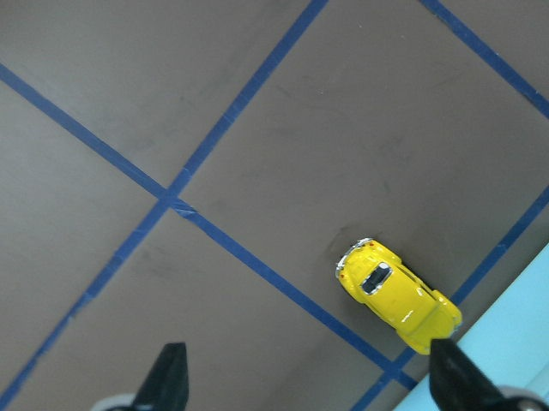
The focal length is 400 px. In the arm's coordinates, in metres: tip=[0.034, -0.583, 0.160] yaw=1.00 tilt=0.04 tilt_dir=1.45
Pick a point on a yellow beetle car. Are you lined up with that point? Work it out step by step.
Yellow beetle car: at (371, 271)
Where the gripper would land: (283, 259)
Gap right in the image ≈ 0.063 m
Gap up in the image ≈ -0.006 m
Image right, in the arm's axes = (cos(yaw), sin(yaw)) = (cos(1.00), sin(1.00)) = (0.540, 0.841)
Image up, in the arm's axes = (-sin(yaw), cos(yaw)) = (-0.841, 0.540)
Move = gap right × image right + gap up × image up = 0.063 × (0.540, 0.841) + (-0.006) × (-0.841, 0.540) = (0.039, 0.050) m
New position = tip + move = (0.034, -0.583) + (0.039, 0.050) = (0.073, -0.533) m
Length of the move = √(0.039² + 0.050²) = 0.063 m
Lined up (within 0.02 m)? 0.063 ≥ 0.02, so no
